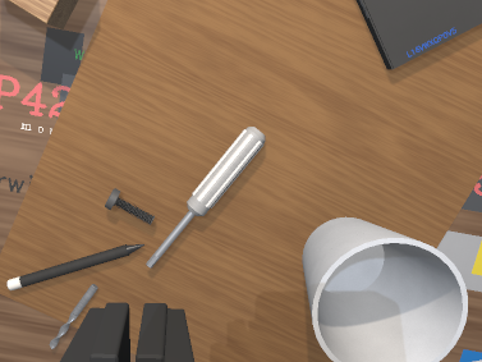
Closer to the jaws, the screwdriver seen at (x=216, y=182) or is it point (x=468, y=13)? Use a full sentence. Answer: Of the screwdriver seen at (x=216, y=182) and point (x=468, y=13), the one closer to the gripper's fingertips is the screwdriver seen at (x=216, y=182).
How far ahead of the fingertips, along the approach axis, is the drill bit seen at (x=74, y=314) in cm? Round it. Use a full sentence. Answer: The axial distance from the jaws to the drill bit seen at (x=74, y=314) is 27 cm.
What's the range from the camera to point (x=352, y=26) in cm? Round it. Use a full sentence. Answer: The depth of point (x=352, y=26) is 38 cm.
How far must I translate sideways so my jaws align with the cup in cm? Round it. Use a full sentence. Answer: The sideways correction needed to align the end effector with the cup is 15 cm to the right.
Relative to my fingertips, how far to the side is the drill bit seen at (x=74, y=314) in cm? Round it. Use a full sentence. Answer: The side offset from the fingertips to the drill bit seen at (x=74, y=314) works out to 7 cm to the left.
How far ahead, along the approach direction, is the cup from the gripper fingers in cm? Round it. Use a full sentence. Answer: The axial distance from the jaws to the cup is 25 cm.
